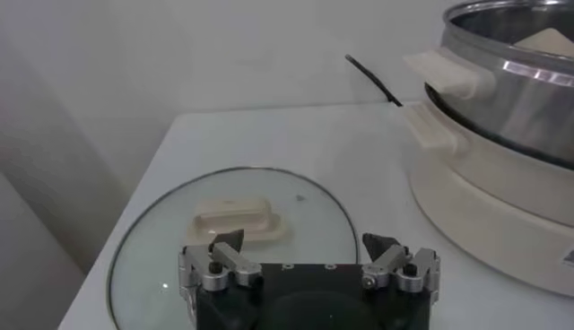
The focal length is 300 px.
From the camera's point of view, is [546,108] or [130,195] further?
[130,195]

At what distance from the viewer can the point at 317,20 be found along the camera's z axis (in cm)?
51.9

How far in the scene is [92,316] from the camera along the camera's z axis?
29.5 centimetres

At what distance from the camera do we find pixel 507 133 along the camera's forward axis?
25.0cm

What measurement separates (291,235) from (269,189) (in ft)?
0.284

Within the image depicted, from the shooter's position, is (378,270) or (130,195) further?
(130,195)

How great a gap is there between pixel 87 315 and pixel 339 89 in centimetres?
53.3

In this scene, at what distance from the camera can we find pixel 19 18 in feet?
1.591

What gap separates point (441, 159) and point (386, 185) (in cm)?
12.1

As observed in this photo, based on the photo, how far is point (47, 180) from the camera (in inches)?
27.37

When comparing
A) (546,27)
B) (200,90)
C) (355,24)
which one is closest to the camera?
(546,27)

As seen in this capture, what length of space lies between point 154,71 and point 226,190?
0.301 metres

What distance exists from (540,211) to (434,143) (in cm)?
10.5

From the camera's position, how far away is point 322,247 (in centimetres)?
34.9

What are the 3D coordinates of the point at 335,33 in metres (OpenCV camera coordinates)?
(0.086, -0.241, 0.535)

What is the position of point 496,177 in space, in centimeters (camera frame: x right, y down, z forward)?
(19.3, 1.0, 27.1)

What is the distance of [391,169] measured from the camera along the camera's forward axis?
0.462 meters

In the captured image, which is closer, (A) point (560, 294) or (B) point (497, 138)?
(B) point (497, 138)

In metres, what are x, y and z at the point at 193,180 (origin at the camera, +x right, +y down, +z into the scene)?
(-0.143, 0.022, 0.443)

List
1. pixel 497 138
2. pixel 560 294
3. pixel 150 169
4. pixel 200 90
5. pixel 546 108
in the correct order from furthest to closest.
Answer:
1. pixel 200 90
2. pixel 150 169
3. pixel 560 294
4. pixel 497 138
5. pixel 546 108

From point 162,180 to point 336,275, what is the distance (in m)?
0.372

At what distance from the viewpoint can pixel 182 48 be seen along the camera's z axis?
1.755 feet

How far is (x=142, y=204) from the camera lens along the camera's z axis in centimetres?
41.2
